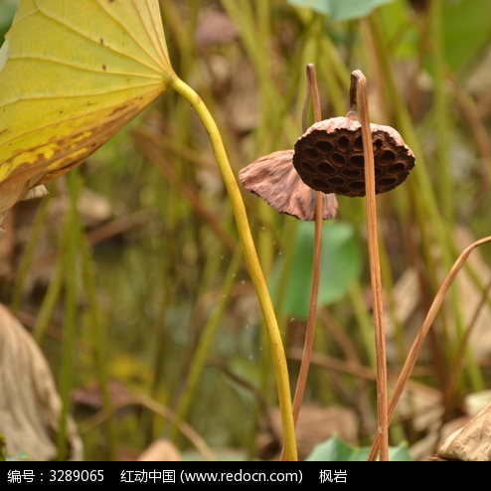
the dried lotus seed pod at [346, 157] length: 9.2 centimetres
measured distance the green lotus stem at [251, 263] to the thin dried stem at [316, 260]: 9.2 centimetres
